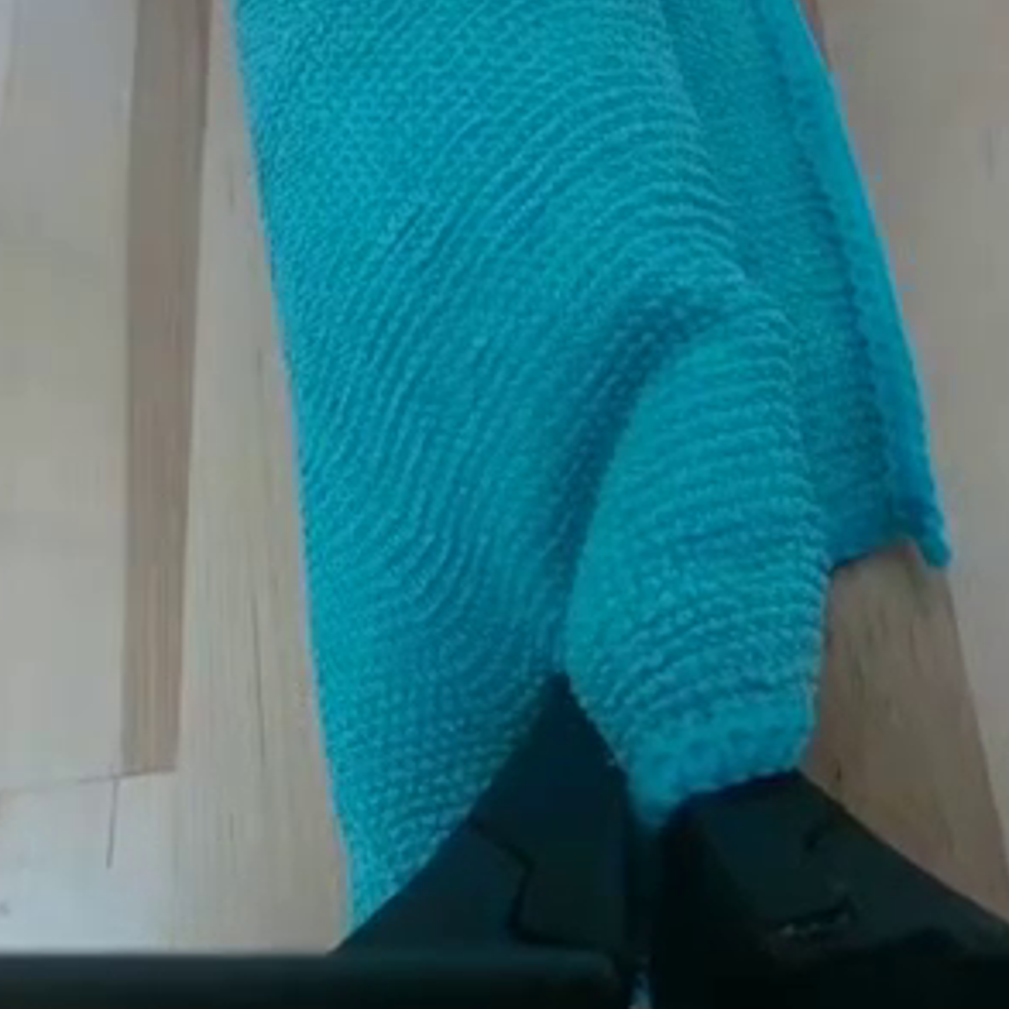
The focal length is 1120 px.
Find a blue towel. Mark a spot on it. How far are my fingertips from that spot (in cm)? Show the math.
Where the fingertips would meet: at (599, 719), depth ≈ 10.9 cm
Blue towel: at (609, 420), depth ≈ 10.4 cm
Forward = object depth - fingertip depth = 10.4 - 10.9 = -0.5 cm
Right of the fingertips ≈ 0.0 cm
Down from the fingertips ≈ -2.9 cm
Total distance = √(forward² + right² + down²) = √((-0.5)² + 0.0² + (-2.9)²) = 2.9 cm
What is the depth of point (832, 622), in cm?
10.1
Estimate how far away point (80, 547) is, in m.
0.141
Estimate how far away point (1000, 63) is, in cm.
11.5
